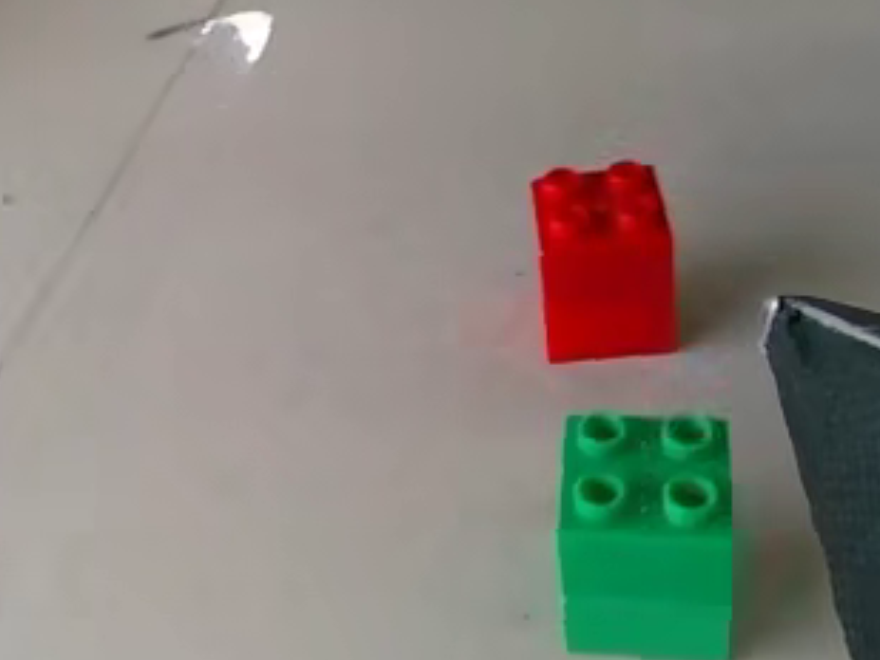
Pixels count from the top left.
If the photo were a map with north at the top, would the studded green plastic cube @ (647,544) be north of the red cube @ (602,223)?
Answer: no
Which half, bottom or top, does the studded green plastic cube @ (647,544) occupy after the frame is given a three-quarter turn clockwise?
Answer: top
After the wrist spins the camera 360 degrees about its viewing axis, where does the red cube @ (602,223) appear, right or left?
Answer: right
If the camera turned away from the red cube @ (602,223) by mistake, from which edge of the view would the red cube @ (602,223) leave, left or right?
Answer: right
